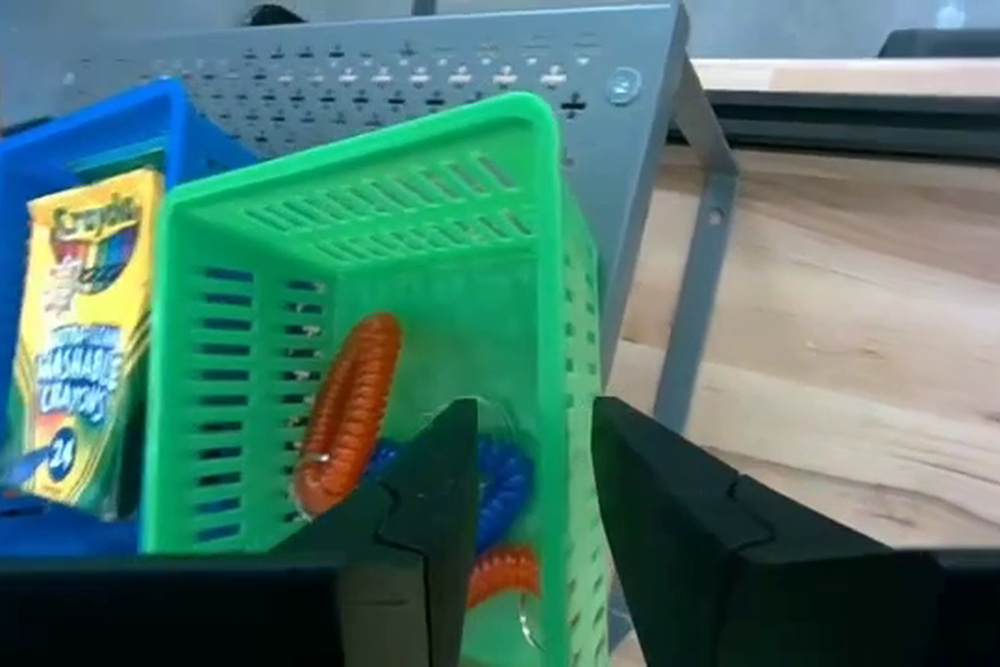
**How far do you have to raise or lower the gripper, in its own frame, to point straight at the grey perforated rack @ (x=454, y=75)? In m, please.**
Up 0.06 m

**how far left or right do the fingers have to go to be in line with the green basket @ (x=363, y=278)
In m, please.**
Left 0.05 m

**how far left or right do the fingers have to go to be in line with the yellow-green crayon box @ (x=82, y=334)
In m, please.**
Left 0.13 m

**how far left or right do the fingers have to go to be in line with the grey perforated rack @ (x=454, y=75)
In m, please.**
Left 0.02 m

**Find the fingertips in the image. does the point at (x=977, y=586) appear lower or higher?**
Lower

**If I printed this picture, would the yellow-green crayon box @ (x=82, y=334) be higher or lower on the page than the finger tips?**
Higher

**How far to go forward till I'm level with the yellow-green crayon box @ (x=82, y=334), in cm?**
7 cm

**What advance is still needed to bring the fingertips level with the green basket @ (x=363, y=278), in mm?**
85 mm

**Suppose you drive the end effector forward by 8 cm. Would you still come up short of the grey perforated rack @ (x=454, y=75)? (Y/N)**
Y

